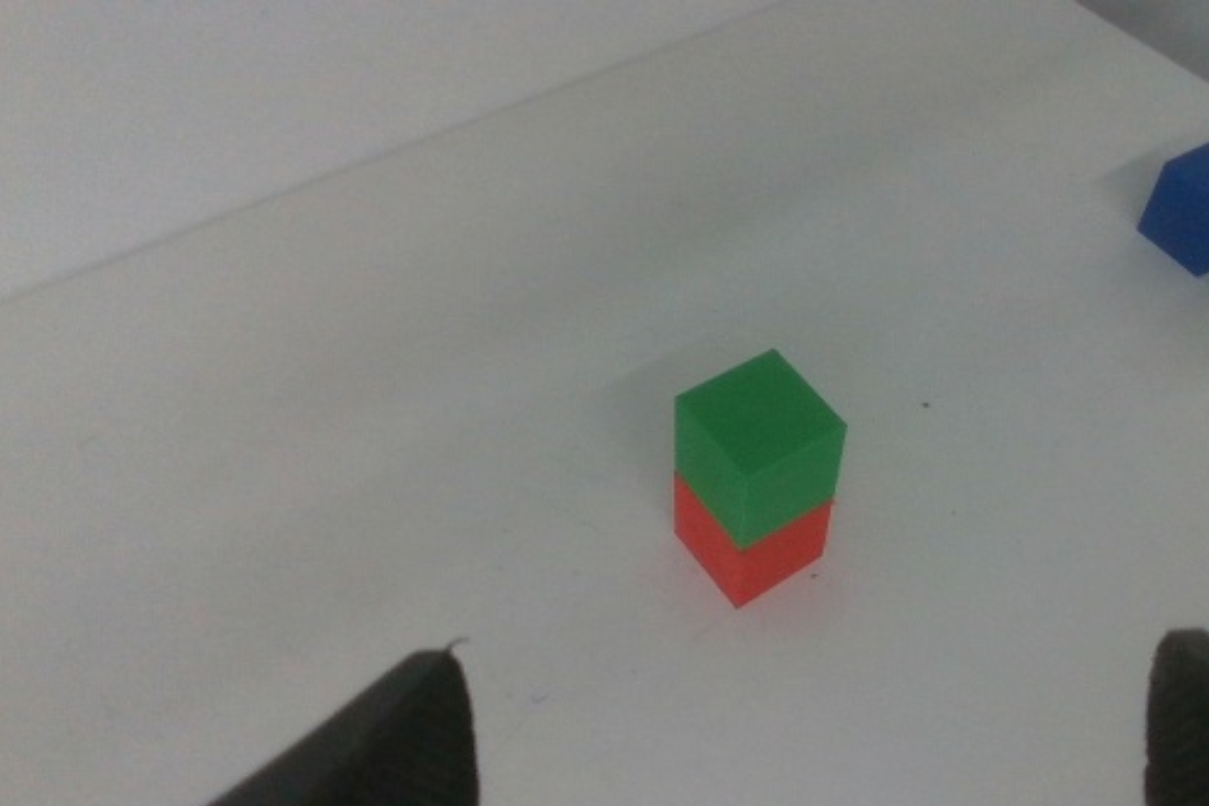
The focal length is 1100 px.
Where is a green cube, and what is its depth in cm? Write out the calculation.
Position in the image: (758, 428)
Edge pixels: (721, 377), (798, 513)
Span in the image = sqrt((798 - 721)**2 + (513 - 377)**2) = 156 px
Physical span ~ 6.7 cm
Depth = focal length * physical span / span in the image = 1100 * 6.7 / 156 = 47.2 cm
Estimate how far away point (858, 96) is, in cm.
76.6
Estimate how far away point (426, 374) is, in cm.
59.5
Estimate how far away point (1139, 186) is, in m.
0.707
